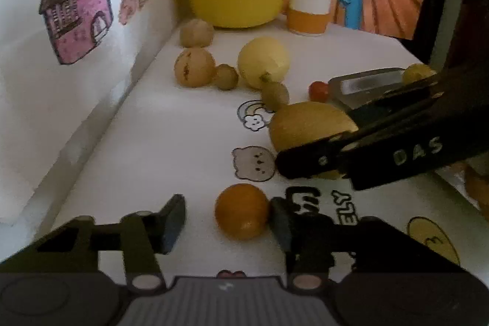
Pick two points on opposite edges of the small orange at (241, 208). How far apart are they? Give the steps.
Actual size ~ 3.3 cm
Opposite edges: (239, 240), (243, 183)
Size in pixels = sqrt((243 - 239)**2 + (240 - 183)**2) = 57 px
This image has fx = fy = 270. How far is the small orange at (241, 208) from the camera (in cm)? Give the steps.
Distance = focal length * actual size / size in pixels = 270 * 3.3 / 57 = 15.6 cm
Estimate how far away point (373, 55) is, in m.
0.417
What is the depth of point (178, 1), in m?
0.454
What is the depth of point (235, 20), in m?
0.427
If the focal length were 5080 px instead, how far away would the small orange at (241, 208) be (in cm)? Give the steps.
Distance = focal length * actual size / size in pixels = 5080 * 3.3 / 57 = 294.1 cm
